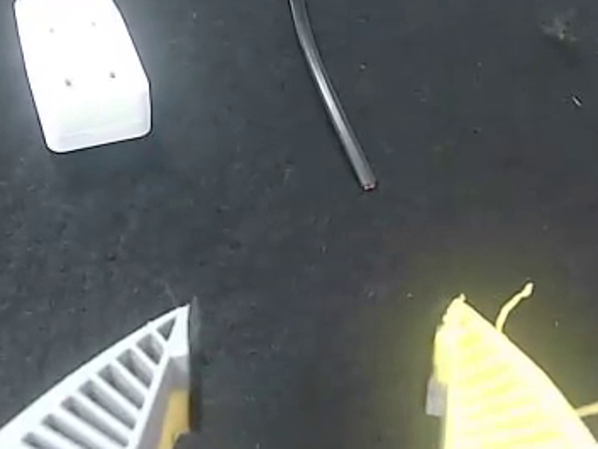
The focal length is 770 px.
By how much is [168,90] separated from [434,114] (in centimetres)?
8.6

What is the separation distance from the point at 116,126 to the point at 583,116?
0.507 feet

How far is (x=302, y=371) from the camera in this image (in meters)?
0.196

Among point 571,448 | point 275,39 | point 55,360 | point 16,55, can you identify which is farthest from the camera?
point 275,39

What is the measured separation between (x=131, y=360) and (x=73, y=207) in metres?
0.110

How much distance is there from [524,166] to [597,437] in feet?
0.281

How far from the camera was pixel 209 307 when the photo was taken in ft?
0.660

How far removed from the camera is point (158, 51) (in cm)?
24.6

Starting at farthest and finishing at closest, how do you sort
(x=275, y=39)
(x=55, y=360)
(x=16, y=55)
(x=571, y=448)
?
(x=275, y=39), (x=16, y=55), (x=55, y=360), (x=571, y=448)

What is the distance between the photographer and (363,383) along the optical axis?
19.7 centimetres

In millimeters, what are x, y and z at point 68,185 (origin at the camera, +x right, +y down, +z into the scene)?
(-65, -11, 213)

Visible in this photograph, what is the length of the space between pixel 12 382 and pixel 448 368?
109 millimetres

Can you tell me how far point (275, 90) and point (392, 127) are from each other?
0.039 meters

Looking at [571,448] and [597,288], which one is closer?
[571,448]

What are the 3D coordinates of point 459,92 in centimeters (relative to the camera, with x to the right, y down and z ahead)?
(5.4, -4.4, 25.9)

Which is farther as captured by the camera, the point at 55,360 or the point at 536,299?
the point at 536,299

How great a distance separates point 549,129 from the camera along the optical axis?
25.7cm

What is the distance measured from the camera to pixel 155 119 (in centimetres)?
23.1

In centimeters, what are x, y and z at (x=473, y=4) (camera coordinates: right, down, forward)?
(6.4, -8.1, 28.5)

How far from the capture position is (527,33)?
0.281m

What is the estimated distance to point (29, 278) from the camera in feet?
0.644

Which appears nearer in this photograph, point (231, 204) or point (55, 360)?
point (55, 360)

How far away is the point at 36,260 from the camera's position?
0.655 feet
